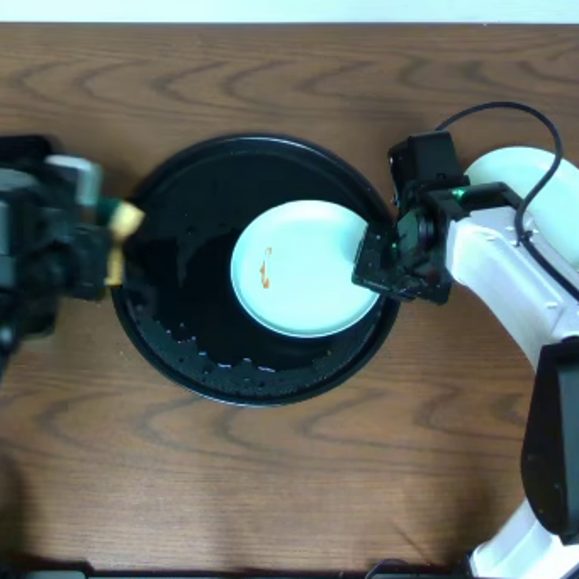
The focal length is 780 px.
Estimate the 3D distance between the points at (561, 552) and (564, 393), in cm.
14.8
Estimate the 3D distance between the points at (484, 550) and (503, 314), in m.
0.225
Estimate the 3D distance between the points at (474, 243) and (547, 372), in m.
0.156
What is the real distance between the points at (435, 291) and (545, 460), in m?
0.349
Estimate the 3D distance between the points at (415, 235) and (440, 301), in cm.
17.6
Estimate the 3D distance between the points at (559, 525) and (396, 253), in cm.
34.8
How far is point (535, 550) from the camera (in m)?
0.570
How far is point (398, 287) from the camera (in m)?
0.819
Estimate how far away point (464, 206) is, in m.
0.637
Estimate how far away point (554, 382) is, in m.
0.466
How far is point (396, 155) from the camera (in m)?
0.750
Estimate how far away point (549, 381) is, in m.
0.472
